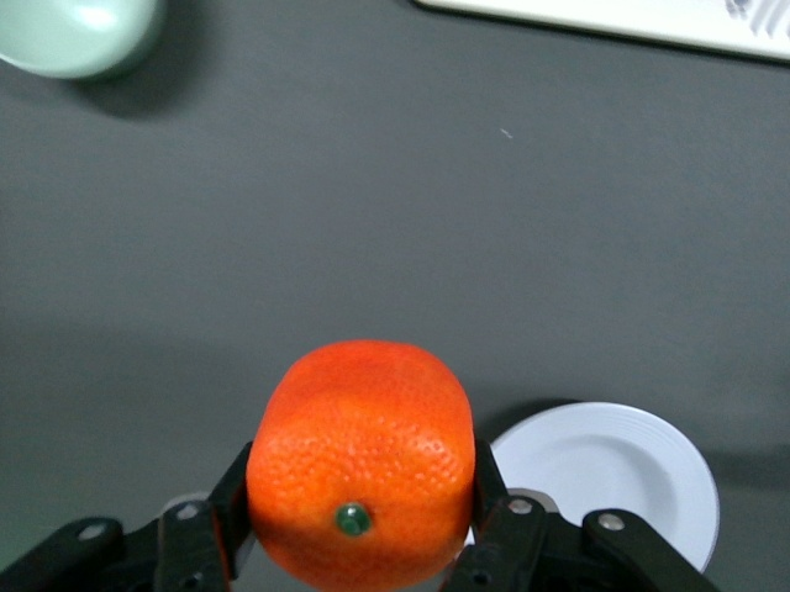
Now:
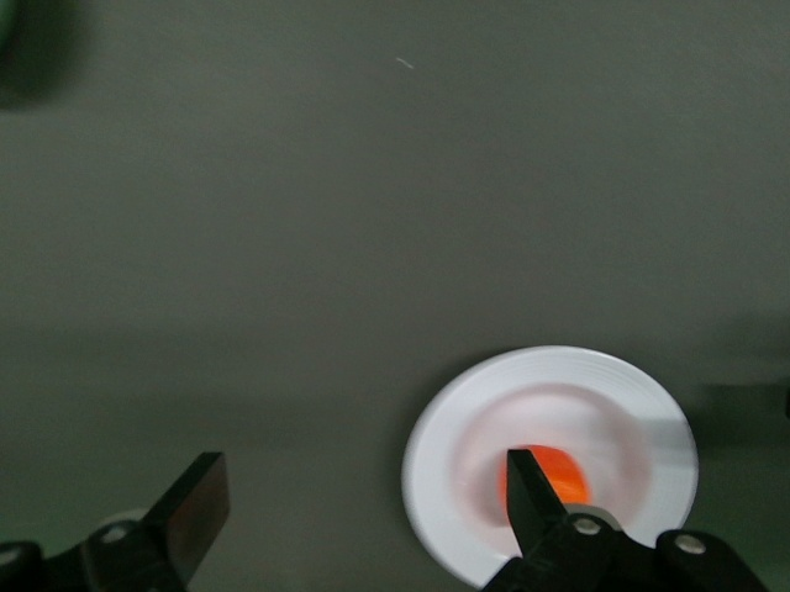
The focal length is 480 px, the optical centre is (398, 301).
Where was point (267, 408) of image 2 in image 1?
hidden
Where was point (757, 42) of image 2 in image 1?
out of view
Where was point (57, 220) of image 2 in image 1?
[148, 225]
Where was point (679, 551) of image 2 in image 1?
on the gripper
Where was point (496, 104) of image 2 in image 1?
[576, 179]
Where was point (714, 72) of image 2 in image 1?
[756, 180]
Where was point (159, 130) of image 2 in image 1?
[267, 155]
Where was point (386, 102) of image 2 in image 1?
[482, 163]
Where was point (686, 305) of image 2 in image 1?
[711, 373]
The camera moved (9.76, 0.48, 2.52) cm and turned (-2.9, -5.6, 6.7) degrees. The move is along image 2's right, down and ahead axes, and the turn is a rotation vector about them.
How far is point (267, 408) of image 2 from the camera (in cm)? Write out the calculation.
In image 1: hidden, so can't triangulate
Depth by eye ≈ 39.9 cm
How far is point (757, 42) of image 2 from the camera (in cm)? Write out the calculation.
In image 1: out of view, so can't triangulate
Depth by eye ≈ 32.8 cm
